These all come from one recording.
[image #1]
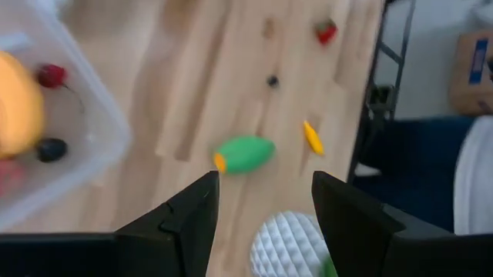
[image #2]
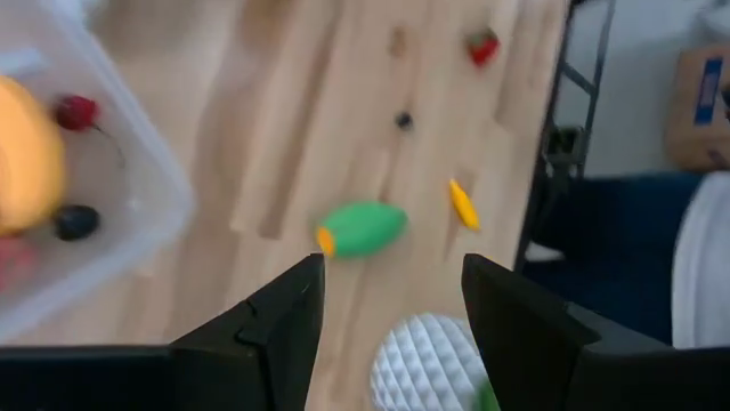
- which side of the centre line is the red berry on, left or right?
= left
